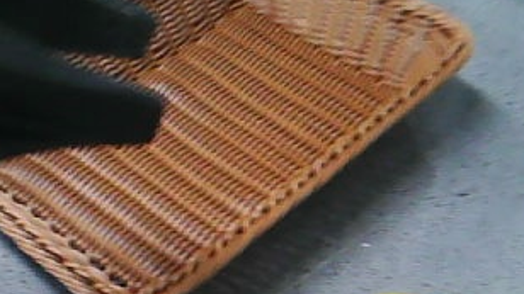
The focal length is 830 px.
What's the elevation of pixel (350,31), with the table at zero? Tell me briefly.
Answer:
Measured up from the table, pixel (350,31) is at 38 mm.
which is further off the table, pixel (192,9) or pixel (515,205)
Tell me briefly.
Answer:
Of pixel (192,9) and pixel (515,205), pixel (192,9) is higher.
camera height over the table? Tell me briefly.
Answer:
The lens's height over the table is 444 mm.
